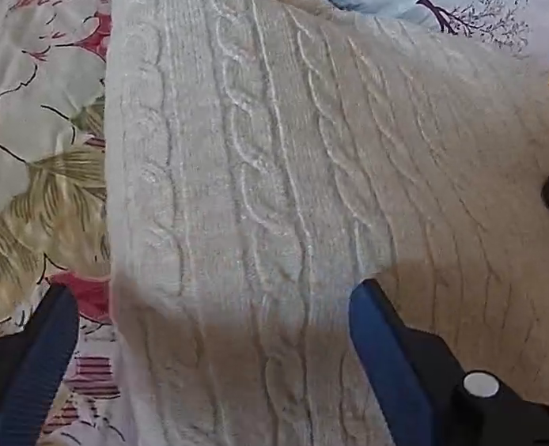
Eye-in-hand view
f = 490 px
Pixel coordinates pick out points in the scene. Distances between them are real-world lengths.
Q: distance between pixel [15, 7] and pixel [55, 64]? Answer: approximately 31 mm
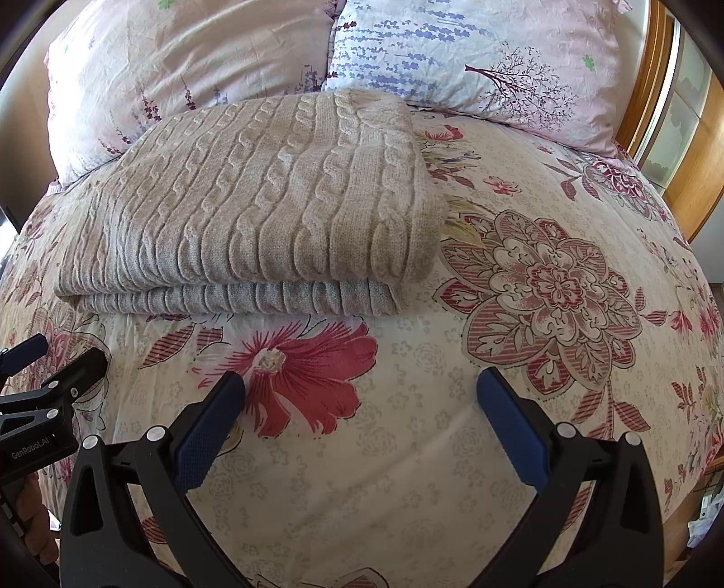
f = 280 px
Q: distance between pixel [561, 260] and pixel [308, 139]? Answer: approximately 167 mm
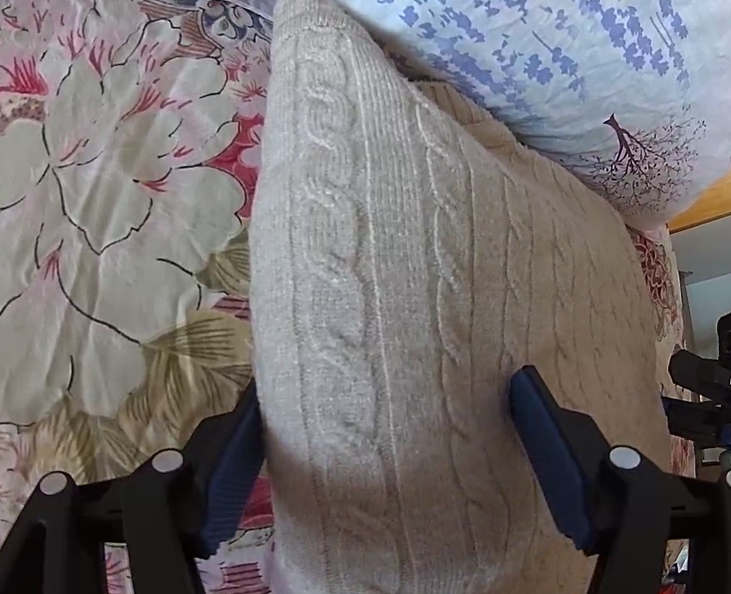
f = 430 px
Q: distance between pixel [678, 483] and pixel [709, 34]? Answer: approximately 218 mm
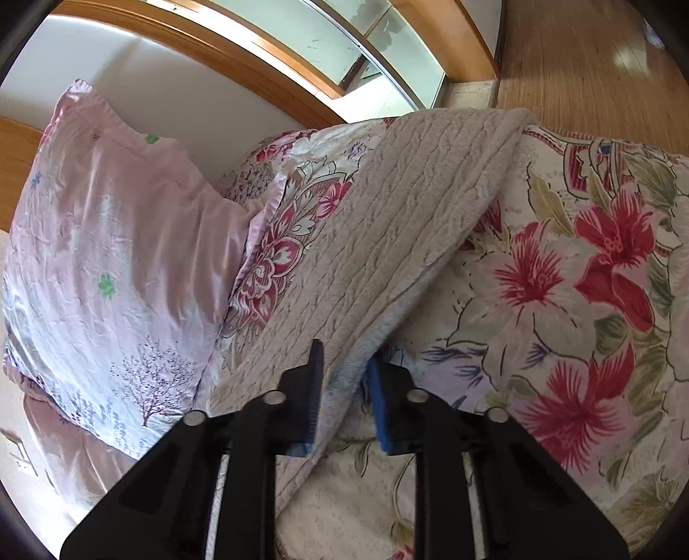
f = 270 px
Q: distance between pixel [360, 132] and pixel [414, 195]? Answer: approximately 102 mm
